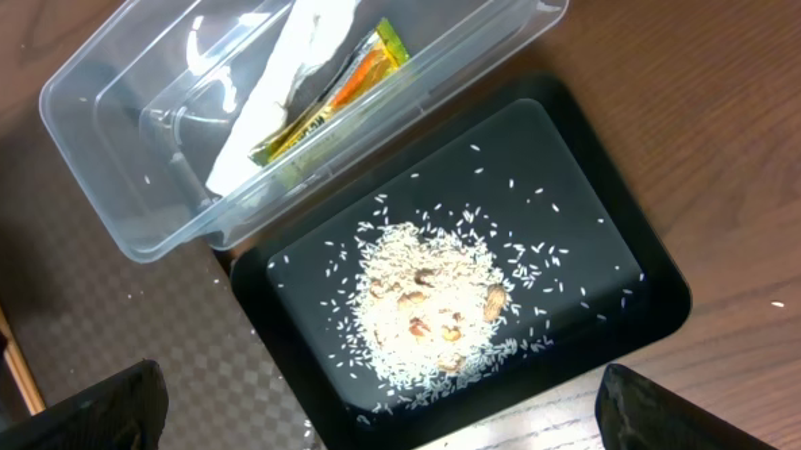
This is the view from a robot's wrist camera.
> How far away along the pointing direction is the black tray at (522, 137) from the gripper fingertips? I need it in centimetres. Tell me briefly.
About 23.7 cm along the axis.
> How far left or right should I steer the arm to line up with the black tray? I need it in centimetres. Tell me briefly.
Roughly 10.1 cm right.
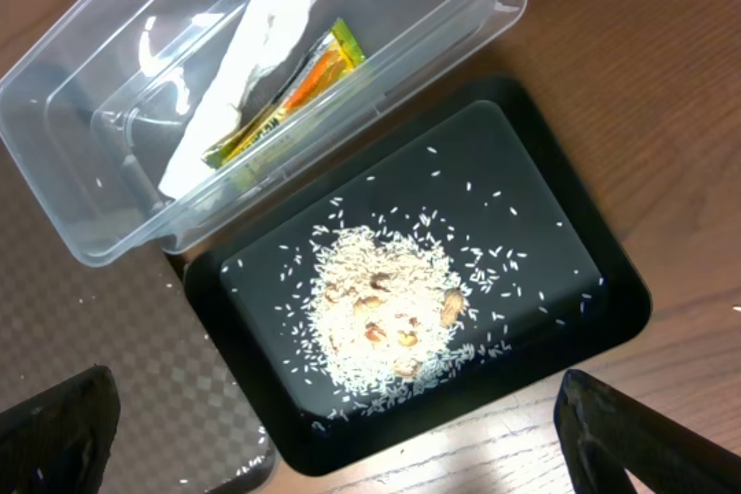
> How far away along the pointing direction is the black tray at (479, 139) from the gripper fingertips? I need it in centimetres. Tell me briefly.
About 23.8 cm along the axis.
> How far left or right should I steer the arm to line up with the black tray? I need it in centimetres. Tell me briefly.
Roughly 10.1 cm right.
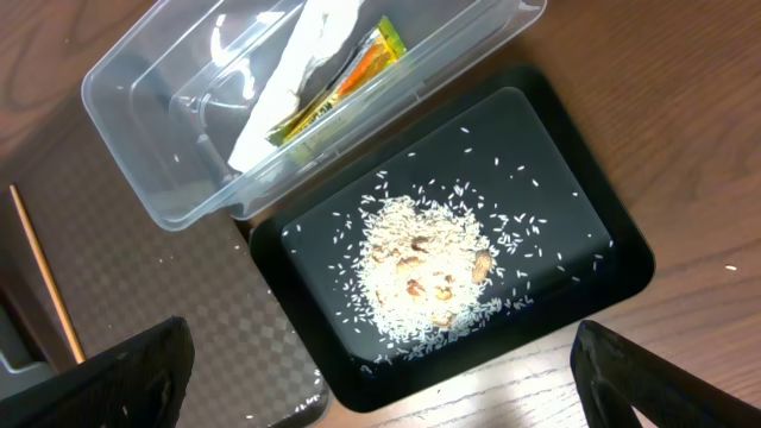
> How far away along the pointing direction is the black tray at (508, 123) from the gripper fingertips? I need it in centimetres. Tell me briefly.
About 23.7 cm along the axis.
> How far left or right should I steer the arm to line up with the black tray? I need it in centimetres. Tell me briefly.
Roughly 10.3 cm right.
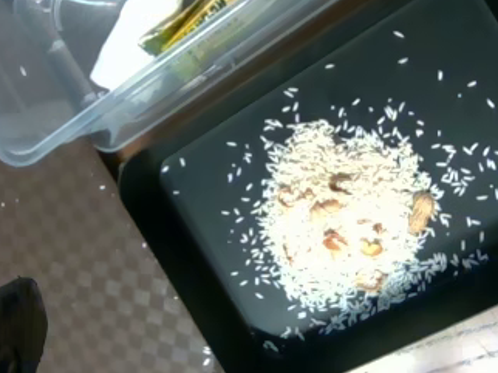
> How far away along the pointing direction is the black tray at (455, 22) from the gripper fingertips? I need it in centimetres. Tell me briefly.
About 23.7 cm along the axis.
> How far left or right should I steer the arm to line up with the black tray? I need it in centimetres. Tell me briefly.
Roughly 10.2 cm right.
